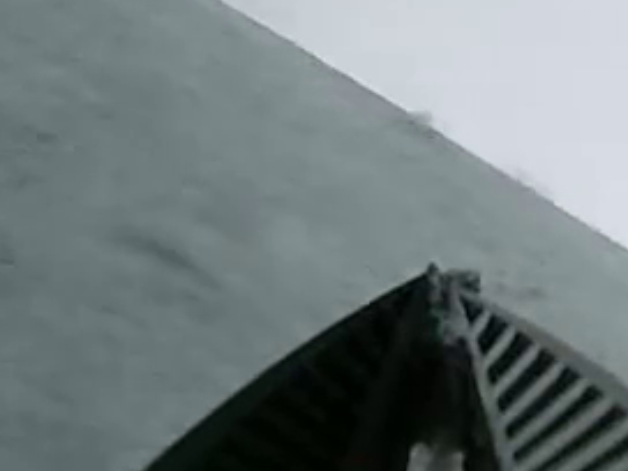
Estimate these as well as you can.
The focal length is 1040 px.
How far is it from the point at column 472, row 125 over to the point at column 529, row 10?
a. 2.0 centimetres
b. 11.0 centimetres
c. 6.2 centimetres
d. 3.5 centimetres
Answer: c
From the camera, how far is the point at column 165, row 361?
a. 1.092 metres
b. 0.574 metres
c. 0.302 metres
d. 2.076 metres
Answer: c
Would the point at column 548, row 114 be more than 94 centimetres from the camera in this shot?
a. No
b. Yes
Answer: a
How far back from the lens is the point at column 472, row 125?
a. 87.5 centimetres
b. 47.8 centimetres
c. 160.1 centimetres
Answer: b
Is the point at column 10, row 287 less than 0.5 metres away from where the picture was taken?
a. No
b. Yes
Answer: b
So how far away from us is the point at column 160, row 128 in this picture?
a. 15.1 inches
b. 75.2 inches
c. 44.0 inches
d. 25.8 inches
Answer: a
